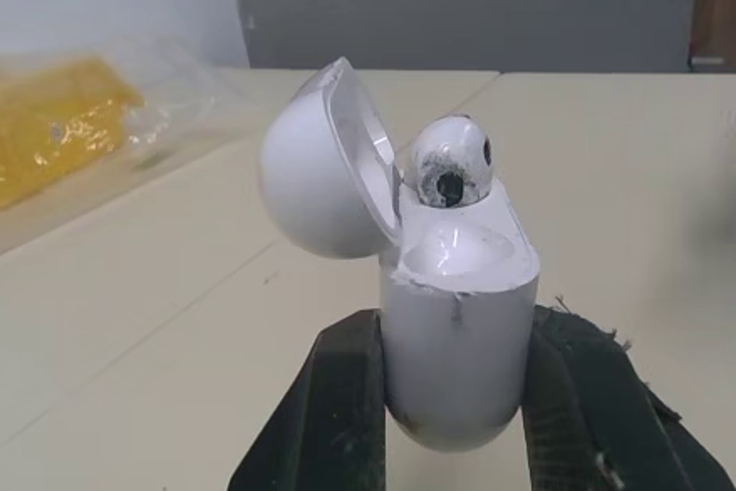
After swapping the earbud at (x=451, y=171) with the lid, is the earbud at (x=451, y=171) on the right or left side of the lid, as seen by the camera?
left

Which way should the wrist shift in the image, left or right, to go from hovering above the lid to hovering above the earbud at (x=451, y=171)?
right

